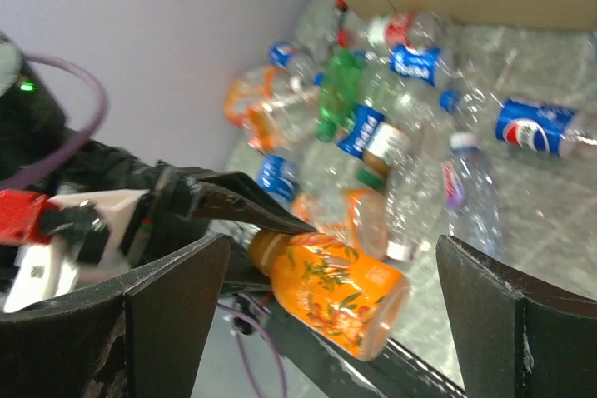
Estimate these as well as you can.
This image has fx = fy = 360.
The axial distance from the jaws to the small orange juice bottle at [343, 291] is 2 cm.
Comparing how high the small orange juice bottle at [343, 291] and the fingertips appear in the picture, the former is lower.
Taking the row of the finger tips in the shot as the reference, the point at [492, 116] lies above it.
